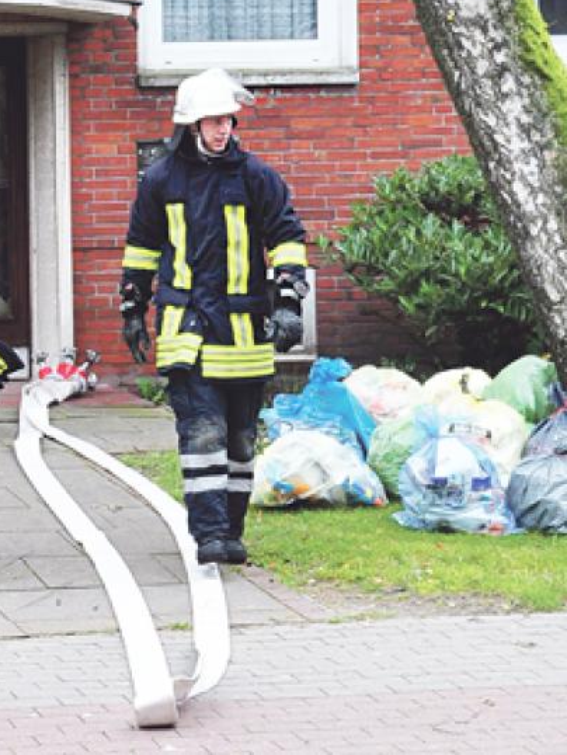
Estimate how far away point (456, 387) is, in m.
20.348
